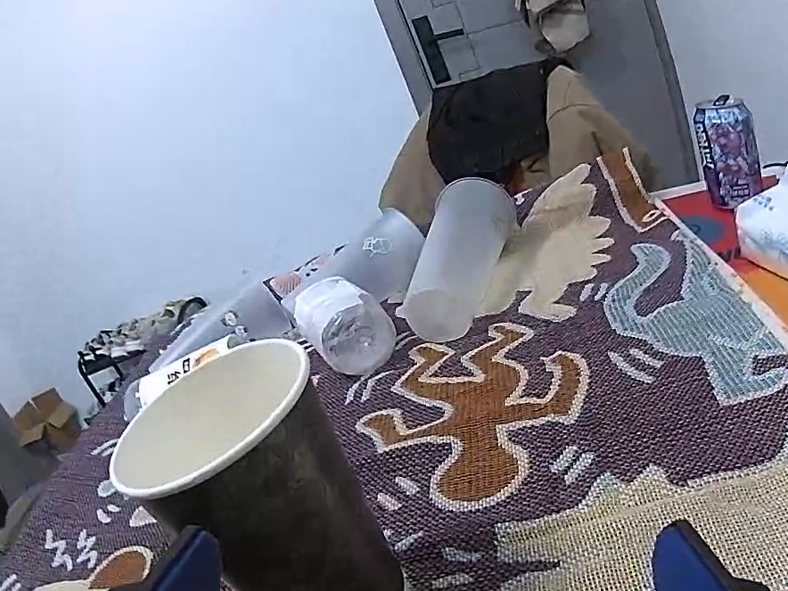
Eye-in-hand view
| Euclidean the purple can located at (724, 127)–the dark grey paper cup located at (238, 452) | 52.8 cm |
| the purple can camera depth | 45.1 cm |
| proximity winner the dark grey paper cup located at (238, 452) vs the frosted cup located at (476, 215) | the dark grey paper cup |
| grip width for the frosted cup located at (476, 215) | 6.7 cm |
